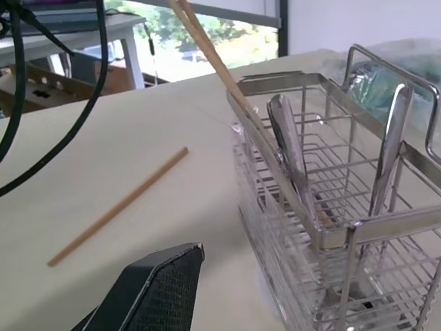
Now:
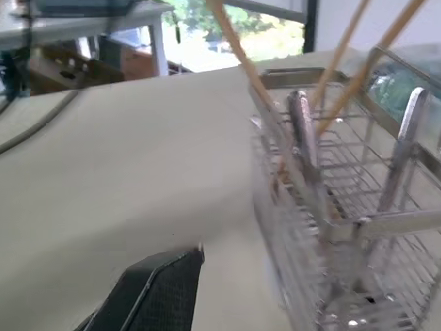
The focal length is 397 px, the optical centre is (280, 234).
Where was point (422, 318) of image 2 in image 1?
[421, 319]
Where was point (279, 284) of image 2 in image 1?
[273, 293]
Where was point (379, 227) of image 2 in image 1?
[372, 231]
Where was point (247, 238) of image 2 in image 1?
[236, 248]
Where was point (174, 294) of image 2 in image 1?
on the gripper
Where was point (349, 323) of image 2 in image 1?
[347, 330]
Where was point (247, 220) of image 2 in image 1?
[235, 230]
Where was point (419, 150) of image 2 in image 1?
[406, 149]
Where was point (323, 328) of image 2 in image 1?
out of view
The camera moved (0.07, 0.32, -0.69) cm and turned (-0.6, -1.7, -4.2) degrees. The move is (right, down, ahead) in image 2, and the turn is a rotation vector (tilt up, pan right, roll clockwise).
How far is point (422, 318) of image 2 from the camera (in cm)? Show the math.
In image 1: (421, 319)
Lens distortion: small
With the camera's turn undone = (421, 319) rotated by (0.6, 1.7, 4.2) degrees = (428, 326)
Shift in y = 326 - 318 = 8 px, too small to triangulate
Estimated depth ~ 25.2 cm
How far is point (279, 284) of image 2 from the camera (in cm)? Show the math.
In image 1: (273, 293)
Lens distortion: small
With the camera's turn undone = (273, 293) rotated by (0.6, 1.7, 4.2) degrees = (281, 289)
Shift in y = 289 - 284 = 5 px, too small to triangulate
Estimated depth ~ 34.0 cm
